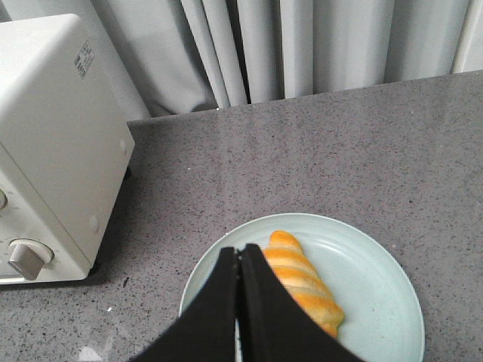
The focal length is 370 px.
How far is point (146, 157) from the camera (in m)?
0.518
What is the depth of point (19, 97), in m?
0.275
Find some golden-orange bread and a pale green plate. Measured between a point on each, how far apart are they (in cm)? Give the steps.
Golden-orange bread: pixel (292, 268), depth ~ 31.5 cm
Pale green plate: pixel (381, 329), depth ~ 30.8 cm
Offset in the image plane ~ 8.7 cm
Depth offset = 31.5 - 30.8 = 0.7 cm
Straight-line distance = sqrt(offset in the image plane**2 + depth offset**2) = sqrt(8.7**2 + 0.7**2) = 8.7 cm
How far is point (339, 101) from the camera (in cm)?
55.4
